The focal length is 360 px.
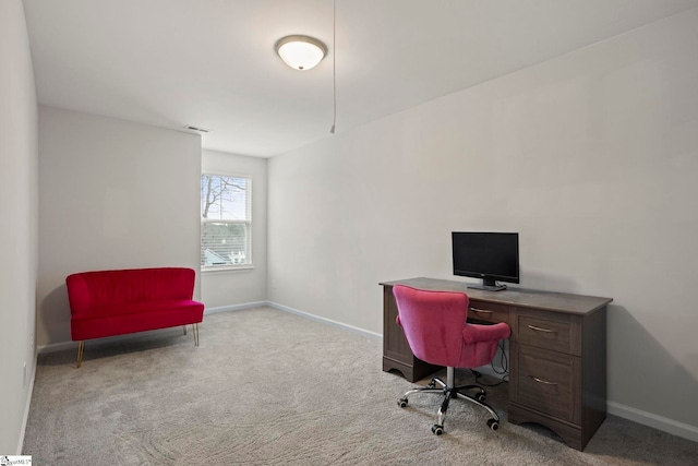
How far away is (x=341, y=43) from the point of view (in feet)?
8.73

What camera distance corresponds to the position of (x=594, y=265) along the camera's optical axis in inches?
106

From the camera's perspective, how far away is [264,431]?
2385mm

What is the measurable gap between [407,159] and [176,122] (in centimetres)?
295

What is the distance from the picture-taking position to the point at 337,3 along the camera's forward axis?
2.22 metres

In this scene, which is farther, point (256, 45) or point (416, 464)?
point (256, 45)

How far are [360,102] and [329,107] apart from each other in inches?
14.1

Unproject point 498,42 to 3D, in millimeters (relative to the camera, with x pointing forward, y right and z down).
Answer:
(2664, 1111, -1414)

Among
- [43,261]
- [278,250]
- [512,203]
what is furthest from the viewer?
[278,250]

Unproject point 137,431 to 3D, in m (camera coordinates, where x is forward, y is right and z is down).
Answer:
(2.38, -1.40, 1.31)

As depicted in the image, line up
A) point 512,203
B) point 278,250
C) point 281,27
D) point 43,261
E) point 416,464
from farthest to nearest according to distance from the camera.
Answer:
point 278,250, point 43,261, point 512,203, point 281,27, point 416,464

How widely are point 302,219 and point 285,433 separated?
3666 millimetres

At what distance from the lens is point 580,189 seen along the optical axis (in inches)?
109

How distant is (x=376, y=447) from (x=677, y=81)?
3050 mm

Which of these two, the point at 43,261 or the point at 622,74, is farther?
the point at 43,261

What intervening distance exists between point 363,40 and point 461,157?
1.52 meters

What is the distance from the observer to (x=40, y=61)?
298cm

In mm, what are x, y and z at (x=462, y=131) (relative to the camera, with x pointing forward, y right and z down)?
(3541, 1123, -999)

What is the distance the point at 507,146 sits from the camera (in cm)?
321

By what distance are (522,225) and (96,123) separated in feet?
16.0

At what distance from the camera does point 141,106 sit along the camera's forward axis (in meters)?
3.99

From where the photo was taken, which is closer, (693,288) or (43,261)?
(693,288)

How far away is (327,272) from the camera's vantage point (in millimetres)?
5191
